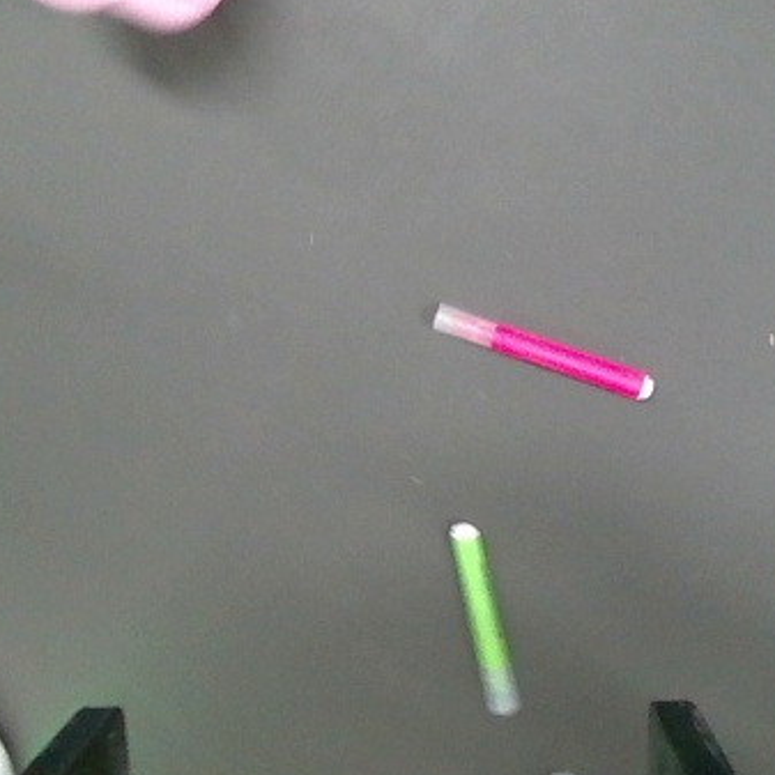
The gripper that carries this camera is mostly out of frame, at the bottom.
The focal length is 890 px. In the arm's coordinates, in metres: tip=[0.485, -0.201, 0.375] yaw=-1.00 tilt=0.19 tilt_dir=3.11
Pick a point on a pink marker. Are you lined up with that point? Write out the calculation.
Pink marker: pixel (500, 336)
Where the gripper would land: (500, 374)
Gap right in the image: about 0.001 m
Gap up in the image: about 0.024 m
Image right, in the arm's axes = (cos(yaw), sin(yaw)) = (cos(-1.00), sin(-1.00)) = (0.540, -0.841)
Image up, in the arm's axes = (-sin(yaw), cos(yaw)) = (0.841, 0.540)
Move = gap right * image right + gap up * image up = 0.001 * (0.540, -0.841) + 0.024 * (0.841, 0.540) = (0.021, 0.012) m
New position = tip + move = (0.485, -0.201) + (0.021, 0.012) = (0.506, -0.189) m
Distance to move = sqrt(0.021^2 + 0.012^2) = 0.024 m
Lined up (within 0.02 m)? 0.024 >= 0.02, so no
